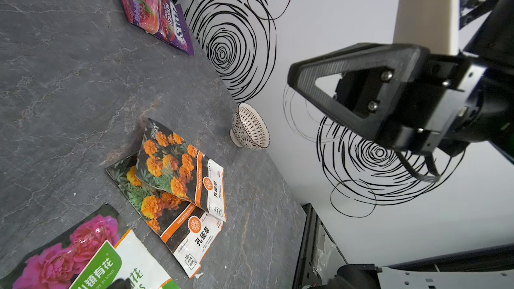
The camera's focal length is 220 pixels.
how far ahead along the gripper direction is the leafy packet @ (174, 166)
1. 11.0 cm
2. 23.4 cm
2
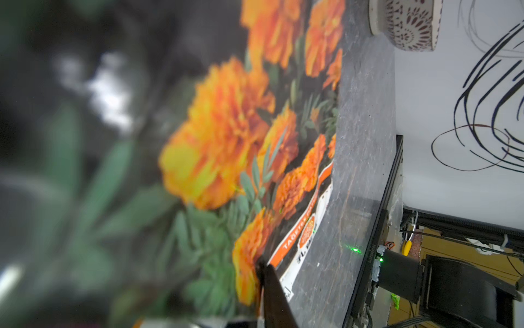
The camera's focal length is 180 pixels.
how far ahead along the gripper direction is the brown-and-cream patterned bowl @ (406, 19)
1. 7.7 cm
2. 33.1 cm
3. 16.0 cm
3
